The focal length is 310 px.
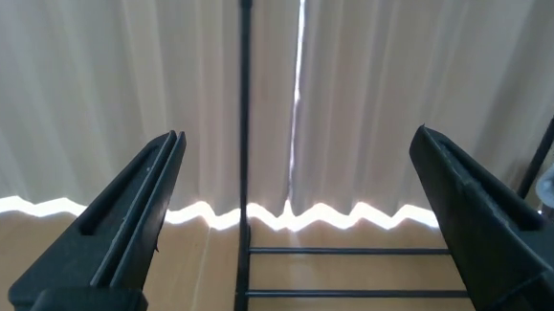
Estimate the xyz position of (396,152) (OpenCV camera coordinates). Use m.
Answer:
(0.408, -0.010, 1.070)

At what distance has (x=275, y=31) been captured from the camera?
875 millimetres

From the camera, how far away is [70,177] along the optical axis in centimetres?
111.7

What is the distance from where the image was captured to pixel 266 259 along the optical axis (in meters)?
0.977

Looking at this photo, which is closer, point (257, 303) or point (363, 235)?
point (257, 303)

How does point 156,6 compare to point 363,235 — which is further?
point 363,235

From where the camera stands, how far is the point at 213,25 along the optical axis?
0.858 meters

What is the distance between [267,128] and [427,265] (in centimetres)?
67.2

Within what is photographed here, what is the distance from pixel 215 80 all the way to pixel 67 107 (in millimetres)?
494

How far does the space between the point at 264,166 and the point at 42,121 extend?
2.466 ft

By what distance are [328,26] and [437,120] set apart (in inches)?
18.57

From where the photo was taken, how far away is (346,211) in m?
1.152

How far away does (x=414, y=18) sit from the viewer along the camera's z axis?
0.862 meters

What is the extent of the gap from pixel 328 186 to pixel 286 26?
565mm

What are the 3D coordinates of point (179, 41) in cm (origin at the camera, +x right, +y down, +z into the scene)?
(-27.9, -32.5, 87.7)

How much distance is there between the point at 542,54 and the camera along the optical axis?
905mm

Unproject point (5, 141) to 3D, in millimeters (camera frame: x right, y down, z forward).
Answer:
(-950, -50, 1062)

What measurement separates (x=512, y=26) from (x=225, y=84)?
83.1 centimetres

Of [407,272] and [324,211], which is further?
[324,211]

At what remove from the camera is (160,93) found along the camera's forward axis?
37.88 inches

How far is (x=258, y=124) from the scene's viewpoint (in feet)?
3.329
